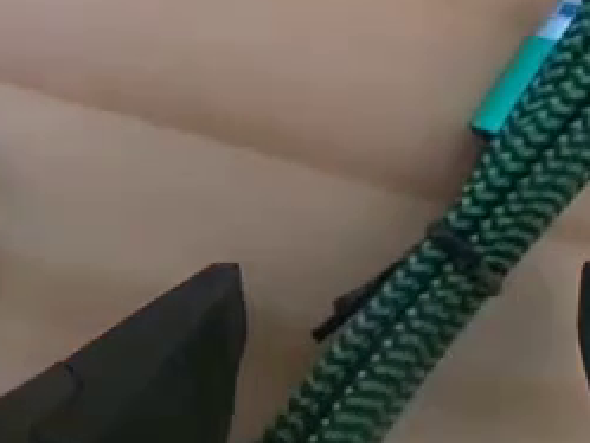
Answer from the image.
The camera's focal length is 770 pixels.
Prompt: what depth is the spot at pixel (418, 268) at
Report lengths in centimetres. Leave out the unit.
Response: 10.0

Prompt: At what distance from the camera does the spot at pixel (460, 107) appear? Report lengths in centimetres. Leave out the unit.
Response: 10.8

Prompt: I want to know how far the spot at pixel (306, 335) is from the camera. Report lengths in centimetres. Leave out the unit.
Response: 10.9

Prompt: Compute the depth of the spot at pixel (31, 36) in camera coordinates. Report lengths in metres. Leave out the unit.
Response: 0.103

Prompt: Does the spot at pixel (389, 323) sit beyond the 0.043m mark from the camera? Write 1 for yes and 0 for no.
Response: 1

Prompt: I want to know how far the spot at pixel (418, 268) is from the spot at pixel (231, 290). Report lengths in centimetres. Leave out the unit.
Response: 2.4

